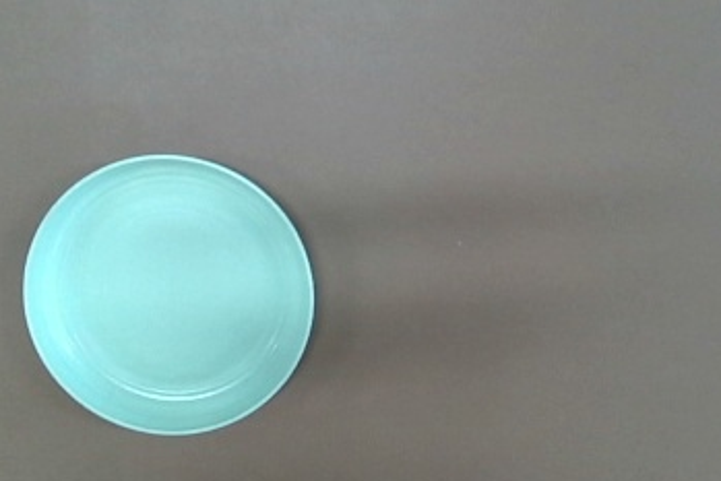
How wide must the gripper open to fit around the blue plate in centimeters? Number only. Answer: 19.8
